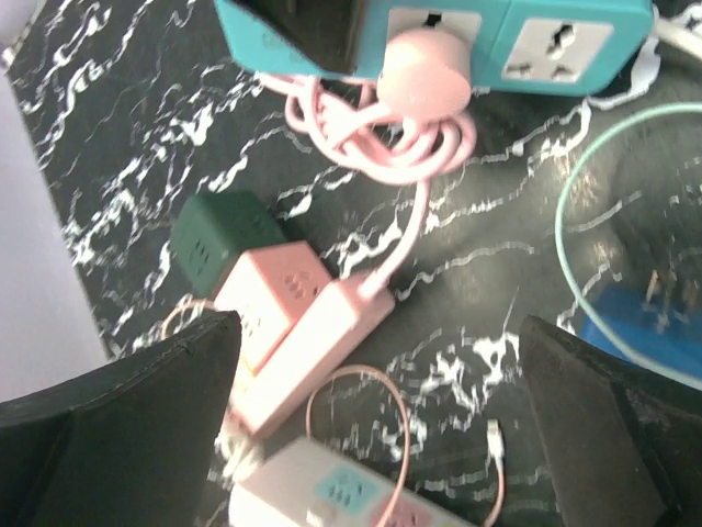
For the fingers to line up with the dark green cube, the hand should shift 104 millimetres left.
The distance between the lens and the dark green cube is 321 millimetres.
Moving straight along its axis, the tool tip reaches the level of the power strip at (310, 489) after 9 millimetres.
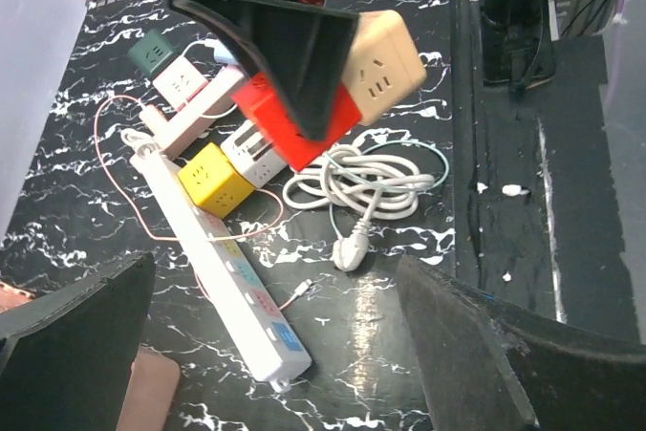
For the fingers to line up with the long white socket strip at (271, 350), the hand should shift 5 millimetres left.
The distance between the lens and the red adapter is 269 millimetres.
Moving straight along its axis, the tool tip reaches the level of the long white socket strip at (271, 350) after 59 millimetres.
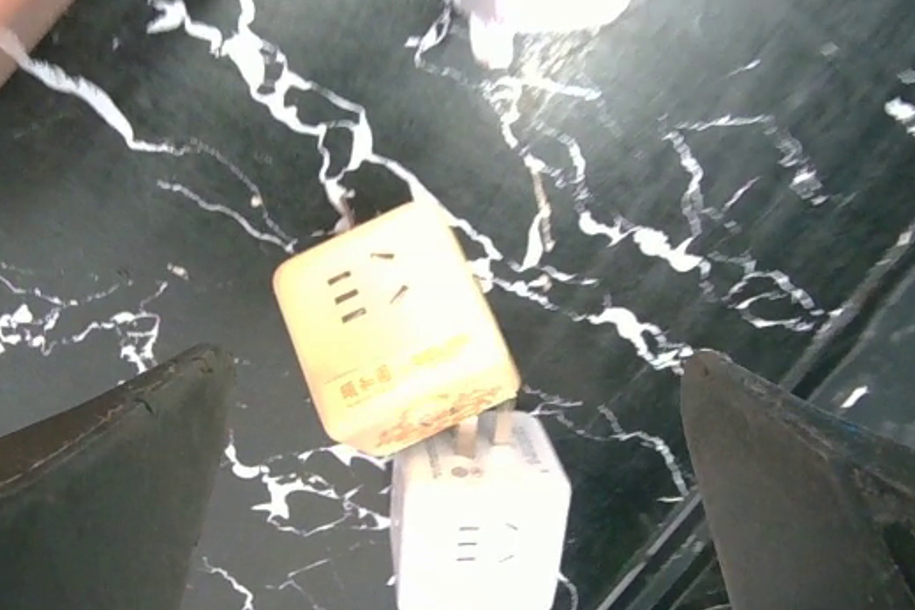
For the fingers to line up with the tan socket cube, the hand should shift 16 millimetres left.
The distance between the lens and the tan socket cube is 216 millimetres.
